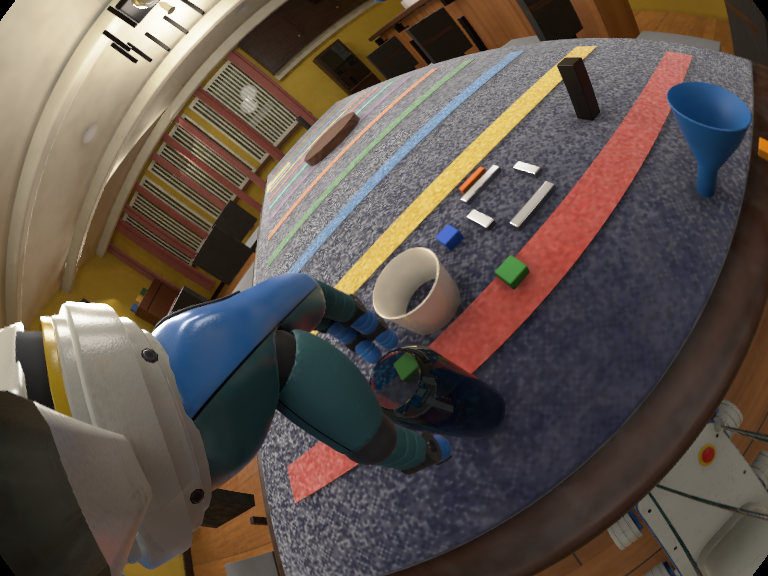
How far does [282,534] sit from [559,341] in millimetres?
501

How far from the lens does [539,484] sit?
0.181 metres

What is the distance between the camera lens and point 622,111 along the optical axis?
0.931 ft

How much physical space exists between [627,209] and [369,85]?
17.501 ft

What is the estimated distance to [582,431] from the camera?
18.2cm

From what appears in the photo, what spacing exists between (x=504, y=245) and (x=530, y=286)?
7.9 cm

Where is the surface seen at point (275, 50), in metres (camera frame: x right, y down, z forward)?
(-1.828, -4.000, 3.307)

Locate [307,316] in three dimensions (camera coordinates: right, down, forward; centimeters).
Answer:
(-3.0, 1.1, 10.8)

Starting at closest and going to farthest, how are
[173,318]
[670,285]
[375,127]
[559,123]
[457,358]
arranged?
[173,318]
[670,285]
[457,358]
[559,123]
[375,127]

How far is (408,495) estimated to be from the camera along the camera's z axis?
0.835 ft

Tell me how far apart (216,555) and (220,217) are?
390.2cm

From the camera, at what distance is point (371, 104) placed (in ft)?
4.723

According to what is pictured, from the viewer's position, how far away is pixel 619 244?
9.15 inches

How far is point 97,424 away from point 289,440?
49.5 centimetres

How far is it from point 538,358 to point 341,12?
5865 millimetres

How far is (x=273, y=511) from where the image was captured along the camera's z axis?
36.0cm

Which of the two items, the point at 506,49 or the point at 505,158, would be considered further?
the point at 506,49

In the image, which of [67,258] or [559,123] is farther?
[67,258]

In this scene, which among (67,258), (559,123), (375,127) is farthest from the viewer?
(67,258)

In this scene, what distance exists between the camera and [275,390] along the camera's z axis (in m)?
0.071

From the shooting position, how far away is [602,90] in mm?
330

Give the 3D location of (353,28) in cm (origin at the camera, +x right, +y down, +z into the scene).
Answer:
(-58.4, -496.9, 375.7)

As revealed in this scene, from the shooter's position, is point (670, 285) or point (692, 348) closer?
point (692, 348)
